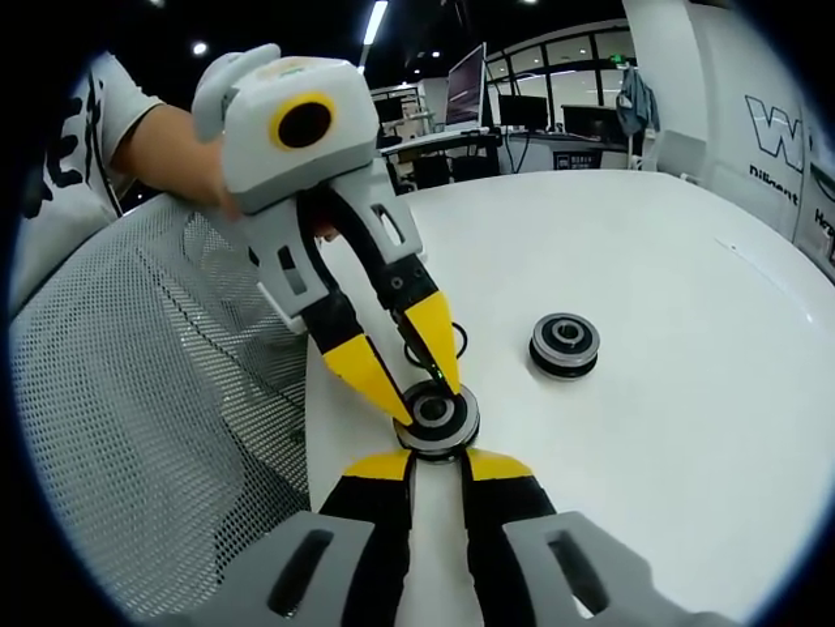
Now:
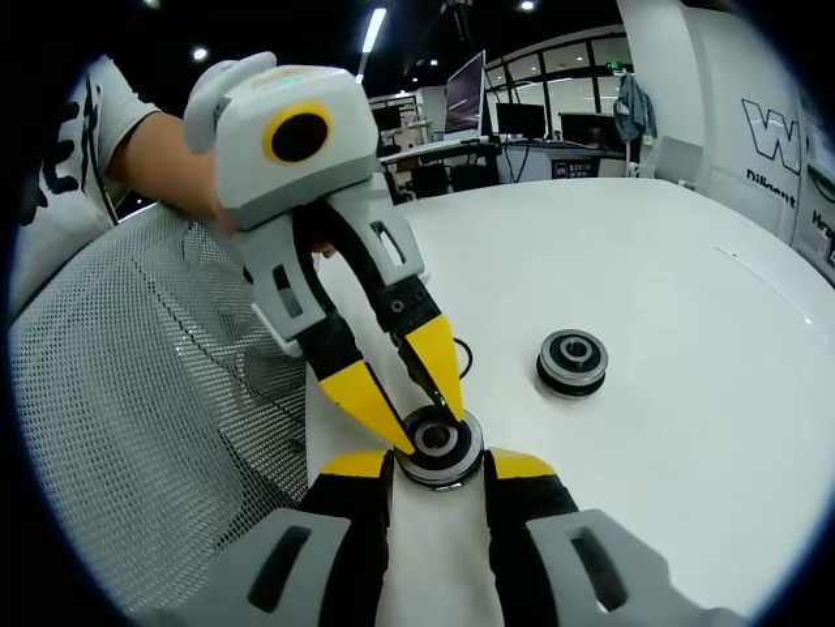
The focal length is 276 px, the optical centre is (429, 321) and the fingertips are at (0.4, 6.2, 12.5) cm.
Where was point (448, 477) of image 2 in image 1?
[445, 448]
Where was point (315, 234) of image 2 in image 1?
[317, 218]
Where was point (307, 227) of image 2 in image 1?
[310, 211]
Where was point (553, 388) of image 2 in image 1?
[545, 369]
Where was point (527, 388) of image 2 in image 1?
[520, 369]
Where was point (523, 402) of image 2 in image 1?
[516, 382]
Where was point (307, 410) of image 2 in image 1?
[309, 387]
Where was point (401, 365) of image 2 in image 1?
[400, 340]
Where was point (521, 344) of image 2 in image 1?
[515, 326]
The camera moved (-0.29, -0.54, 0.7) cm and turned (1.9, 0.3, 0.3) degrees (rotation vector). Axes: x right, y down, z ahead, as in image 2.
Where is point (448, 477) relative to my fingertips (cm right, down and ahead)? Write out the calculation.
In image 1: (445, 448)
Lens distortion: too large to triangulate
Depth ≈ 10.5 cm
Right of the camera ≈ 0.8 cm
Down from the camera ≈ 6.7 cm
From the fingertips = (right, down, depth) − fingertips = (0.8, 6.7, 10.5) − (0.4, 6.2, 12.5) = (0.4, 0.5, -2.0) cm
Would the fingertips close on that exact spot? yes
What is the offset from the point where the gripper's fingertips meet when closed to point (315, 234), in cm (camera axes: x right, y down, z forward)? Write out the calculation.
In image 1: (317, 218)
Lens distortion: too large to triangulate
Depth ≈ 13.9 cm
Right of the camera ≈ -6.4 cm
Down from the camera ≈ -4.8 cm
From the fingertips = (right, down, depth) − fingertips = (-6.4, -4.8, 13.9) − (0.4, 6.2, 12.5) = (-6.8, -11.0, 1.4) cm
Would the fingertips close on that exact spot? no
